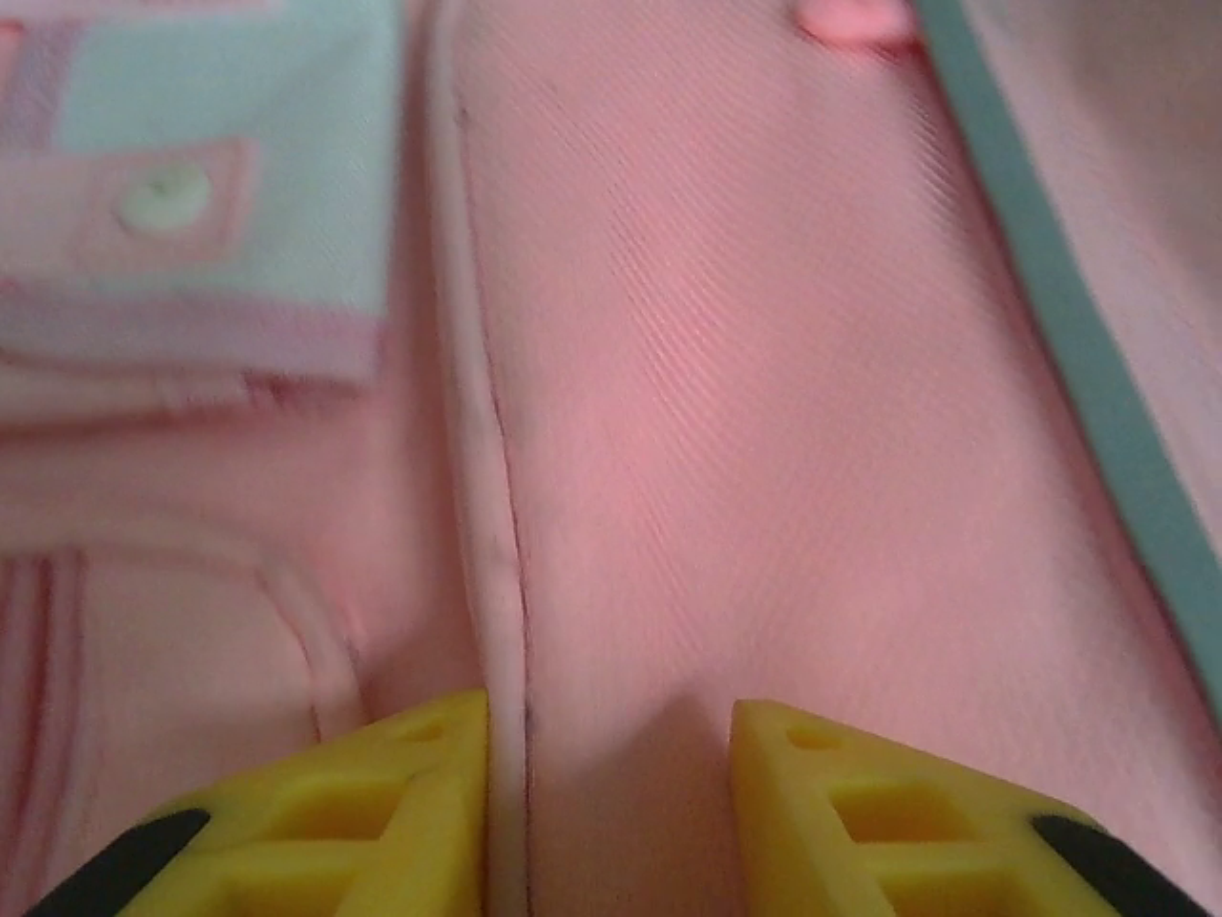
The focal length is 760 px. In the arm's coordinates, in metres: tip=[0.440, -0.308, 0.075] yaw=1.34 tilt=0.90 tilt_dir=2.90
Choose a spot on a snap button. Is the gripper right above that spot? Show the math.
Snap button: pixel (172, 191)
Where the gripper would land: (618, 740)
Error right in the picture ≈ -0.074 m
Error up in the picture ≈ 0.085 m
Picture right, in the arm's axes = (cos(yaw), sin(yaw)) = (cos(1.34), sin(1.34)) = (0.229, 0.973)
Picture up, in the arm's axes = (-sin(yaw), cos(yaw)) = (-0.973, 0.229)
Move = error right * picture right + error up * picture up = -0.074 * (0.229, 0.973) + 0.085 * (-0.973, 0.229) = (-0.100, -0.053) m
Target = tip + move = (0.440, -0.308) + (-0.100, -0.053) = (0.340, -0.361) m
Distance to move = sqrt((-0.100)^2 + (-0.053)^2) = 0.113 m
Lined up (within 0.02 m)? 0.113 >= 0.02, so no
